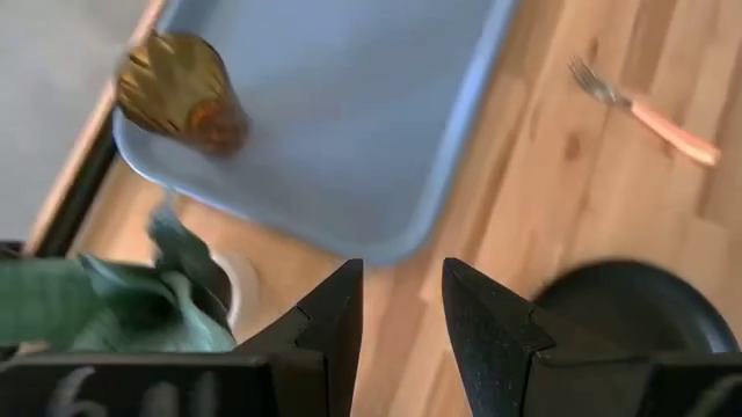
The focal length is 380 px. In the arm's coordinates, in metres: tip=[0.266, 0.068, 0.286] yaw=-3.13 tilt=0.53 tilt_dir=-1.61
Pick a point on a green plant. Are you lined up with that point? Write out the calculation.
Green plant: pixel (104, 294)
Where the gripper would land: (376, 279)
Error right in the picture ≈ -0.168 m
Error up in the picture ≈ -0.010 m
Picture right, in the arm's axes = (cos(yaw), sin(yaw)) = (cos(-3.13), sin(-3.13)) = (-1.000, -0.012)
Picture up, in the arm's axes = (-sin(yaw), cos(yaw)) = (0.012, -1.000)
Move = error right × picture right + error up × picture up = -0.168 × (-1.000, -0.012) + (-0.010) × (0.012, -1.000) = (0.168, 0.012) m
New position = tip + move = (0.266, 0.068) + (0.168, 0.012) = (0.434, 0.080) m
Distance to move = √(0.168² + 0.012²) = 0.168 m
Lined up (within 0.02 m)? 0.168 ≥ 0.02, so no
